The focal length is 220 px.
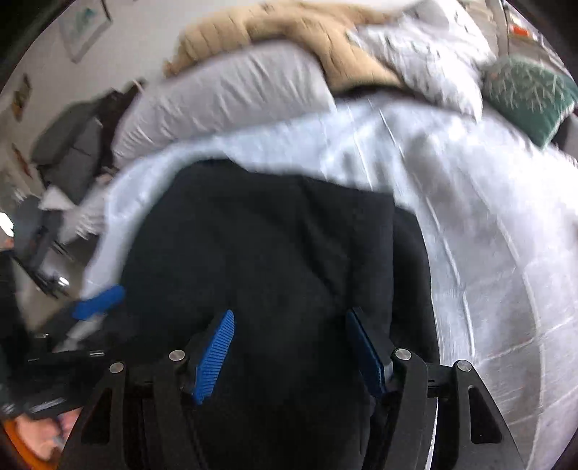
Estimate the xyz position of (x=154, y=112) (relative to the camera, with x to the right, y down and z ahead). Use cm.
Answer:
(-38.0, -39.0, 45.6)

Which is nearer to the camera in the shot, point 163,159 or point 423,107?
point 423,107

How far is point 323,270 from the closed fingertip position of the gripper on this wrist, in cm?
3.3

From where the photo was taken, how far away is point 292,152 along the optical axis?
0.359 meters

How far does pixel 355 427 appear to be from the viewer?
0.264 ft

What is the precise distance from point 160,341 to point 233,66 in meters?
0.534

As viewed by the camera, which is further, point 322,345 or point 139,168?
point 139,168

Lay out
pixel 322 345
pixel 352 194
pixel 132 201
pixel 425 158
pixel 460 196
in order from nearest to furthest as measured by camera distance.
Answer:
pixel 322 345
pixel 352 194
pixel 460 196
pixel 425 158
pixel 132 201

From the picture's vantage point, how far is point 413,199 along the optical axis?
0.753 ft

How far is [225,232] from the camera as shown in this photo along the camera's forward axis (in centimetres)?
16.6

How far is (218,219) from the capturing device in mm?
175

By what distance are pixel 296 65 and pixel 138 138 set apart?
0.508 meters

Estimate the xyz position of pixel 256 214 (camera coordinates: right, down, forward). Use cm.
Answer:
(-2.6, -2.9, 17.3)

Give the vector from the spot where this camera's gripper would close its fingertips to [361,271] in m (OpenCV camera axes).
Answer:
(0.043, -0.024, 0.002)

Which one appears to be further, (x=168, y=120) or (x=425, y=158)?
(x=168, y=120)

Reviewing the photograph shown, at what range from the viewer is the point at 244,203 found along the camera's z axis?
0.589 ft

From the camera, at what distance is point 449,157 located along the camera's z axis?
24.5 cm

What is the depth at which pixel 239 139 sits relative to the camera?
0.440m

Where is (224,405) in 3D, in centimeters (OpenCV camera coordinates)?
(-3.5, 8.4, 9.7)

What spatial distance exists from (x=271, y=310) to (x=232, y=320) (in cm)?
2.4

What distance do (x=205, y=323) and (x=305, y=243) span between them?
8.4cm

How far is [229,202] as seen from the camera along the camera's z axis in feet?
0.599

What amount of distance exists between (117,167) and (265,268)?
0.844 m

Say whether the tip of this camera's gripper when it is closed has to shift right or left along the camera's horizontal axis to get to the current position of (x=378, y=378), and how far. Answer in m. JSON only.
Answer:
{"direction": "right", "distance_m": 0.030}

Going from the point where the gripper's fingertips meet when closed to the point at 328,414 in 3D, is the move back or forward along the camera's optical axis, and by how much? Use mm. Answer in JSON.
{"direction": "back", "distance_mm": 41}

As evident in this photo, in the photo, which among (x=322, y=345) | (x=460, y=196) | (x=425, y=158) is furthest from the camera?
(x=425, y=158)

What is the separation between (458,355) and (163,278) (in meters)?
0.245
